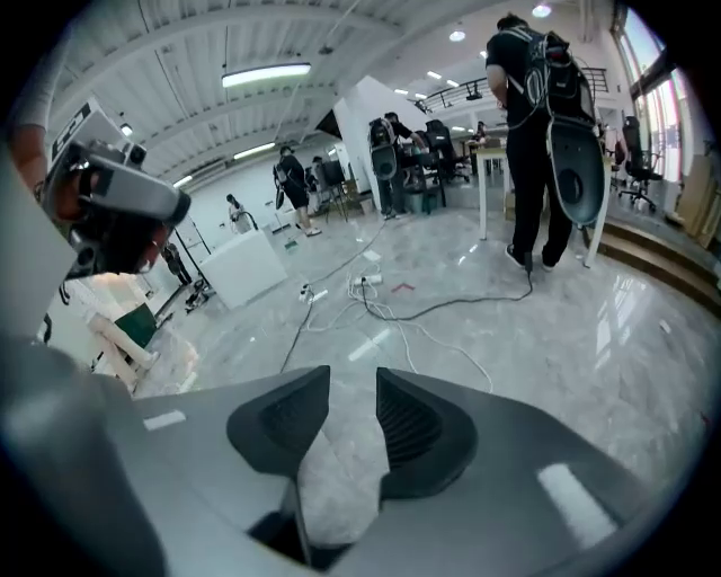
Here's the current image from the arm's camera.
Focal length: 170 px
The camera's distance to the point at (477, 290) comes out to 0.87 m.
The camera sees the point at (260, 162) at a depth of 4.26 m.
The point at (363, 142) lies at roughly 2.66 m from the camera.
